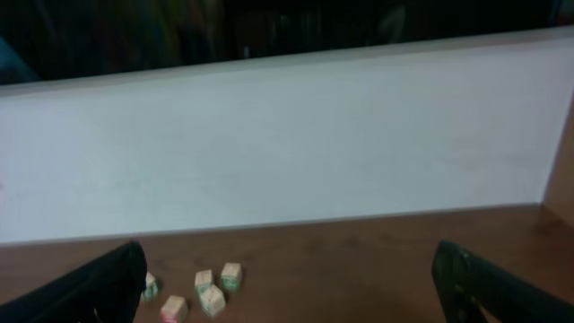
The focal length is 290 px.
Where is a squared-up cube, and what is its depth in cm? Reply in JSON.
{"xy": [174, 309], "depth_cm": 48.1}
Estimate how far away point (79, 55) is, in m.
0.588
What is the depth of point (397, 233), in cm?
64.1
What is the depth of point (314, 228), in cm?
68.7
